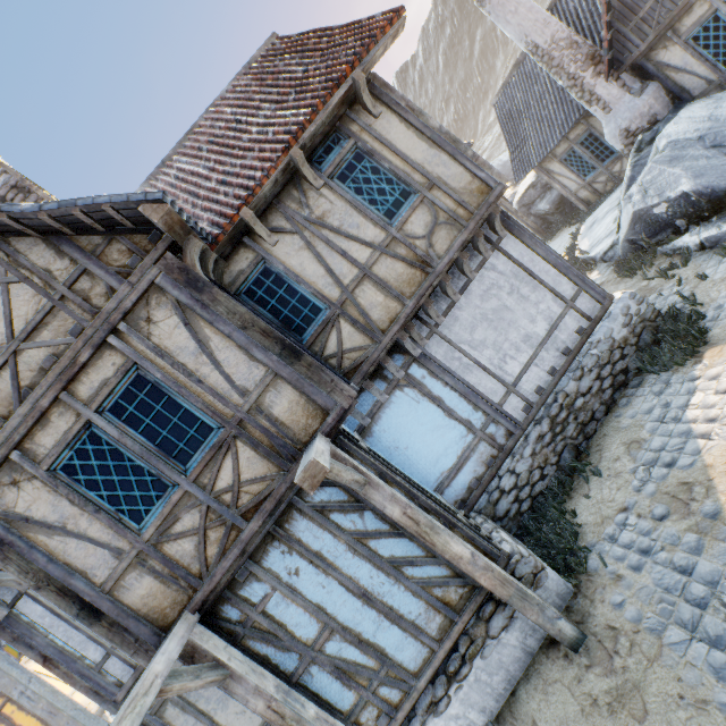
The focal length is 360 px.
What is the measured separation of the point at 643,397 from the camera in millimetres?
6129

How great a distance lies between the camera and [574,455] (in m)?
6.51

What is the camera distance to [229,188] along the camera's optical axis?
5.93 m

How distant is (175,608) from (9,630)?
4.57 m

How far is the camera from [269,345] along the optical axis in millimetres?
4617

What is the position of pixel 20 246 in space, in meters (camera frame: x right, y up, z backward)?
(-4.18, 1.42, -4.44)

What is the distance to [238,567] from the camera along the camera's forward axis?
459 cm

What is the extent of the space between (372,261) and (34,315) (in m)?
4.54

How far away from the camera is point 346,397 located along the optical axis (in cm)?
467

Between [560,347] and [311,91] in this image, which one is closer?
[311,91]

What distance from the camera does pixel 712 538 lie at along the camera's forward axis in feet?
13.1

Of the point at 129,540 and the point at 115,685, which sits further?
the point at 115,685

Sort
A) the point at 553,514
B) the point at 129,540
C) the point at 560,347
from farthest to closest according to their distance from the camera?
the point at 560,347 → the point at 553,514 → the point at 129,540

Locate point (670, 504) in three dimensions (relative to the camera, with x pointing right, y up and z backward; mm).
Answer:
(3907, -1792, -4605)

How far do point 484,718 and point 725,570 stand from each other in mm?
3475

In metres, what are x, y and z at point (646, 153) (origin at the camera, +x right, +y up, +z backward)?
(7.40, 5.47, -9.49)

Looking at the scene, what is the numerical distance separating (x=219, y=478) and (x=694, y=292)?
8662 mm

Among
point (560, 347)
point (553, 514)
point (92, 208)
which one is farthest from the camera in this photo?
point (560, 347)

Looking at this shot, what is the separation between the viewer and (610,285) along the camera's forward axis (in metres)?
9.59

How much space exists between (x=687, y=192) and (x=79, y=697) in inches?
884

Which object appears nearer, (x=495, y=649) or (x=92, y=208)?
(x=92, y=208)

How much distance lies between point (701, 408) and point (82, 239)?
8533mm

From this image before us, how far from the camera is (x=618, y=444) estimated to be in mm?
5945
